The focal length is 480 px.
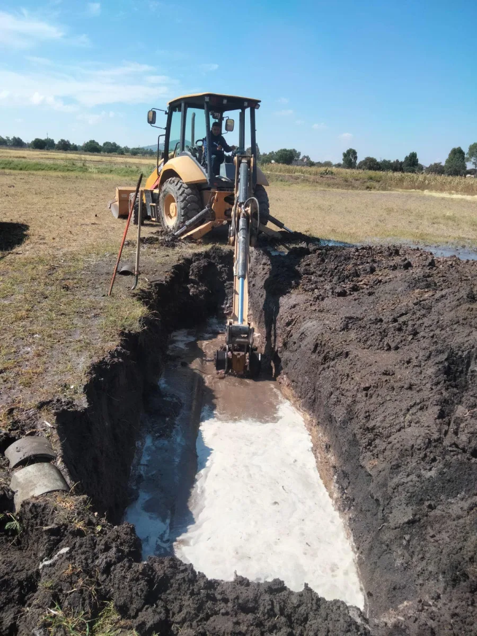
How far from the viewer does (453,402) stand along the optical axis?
403 centimetres

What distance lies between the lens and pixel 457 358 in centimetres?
434

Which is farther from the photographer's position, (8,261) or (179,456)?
(8,261)

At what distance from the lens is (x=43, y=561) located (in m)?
2.70

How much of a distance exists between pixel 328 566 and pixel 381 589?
1.73ft

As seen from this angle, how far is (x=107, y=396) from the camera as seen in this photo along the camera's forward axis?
15.8ft

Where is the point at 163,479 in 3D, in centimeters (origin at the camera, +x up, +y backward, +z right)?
(-163, -486, -76)

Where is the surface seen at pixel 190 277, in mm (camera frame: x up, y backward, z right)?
(764, -9180, -915)

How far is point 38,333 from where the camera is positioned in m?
5.55

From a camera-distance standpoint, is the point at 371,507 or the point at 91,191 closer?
the point at 371,507

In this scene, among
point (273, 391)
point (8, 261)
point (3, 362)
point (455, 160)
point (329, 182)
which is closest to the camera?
point (3, 362)

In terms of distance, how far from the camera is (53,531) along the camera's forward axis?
2842 mm

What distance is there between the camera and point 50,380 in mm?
4516

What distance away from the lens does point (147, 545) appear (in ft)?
13.2

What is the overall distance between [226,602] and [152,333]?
13.8ft

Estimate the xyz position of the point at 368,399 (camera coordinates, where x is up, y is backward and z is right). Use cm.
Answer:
(-79, -466, 126)

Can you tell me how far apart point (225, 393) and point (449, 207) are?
22.2 m

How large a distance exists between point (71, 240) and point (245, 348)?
229 inches

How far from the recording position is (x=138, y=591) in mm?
2619

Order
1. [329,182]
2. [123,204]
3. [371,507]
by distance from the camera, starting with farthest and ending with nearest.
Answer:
[329,182] → [123,204] → [371,507]

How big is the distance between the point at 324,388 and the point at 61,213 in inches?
463

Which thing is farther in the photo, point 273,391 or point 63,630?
point 273,391

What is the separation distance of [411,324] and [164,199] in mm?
7689
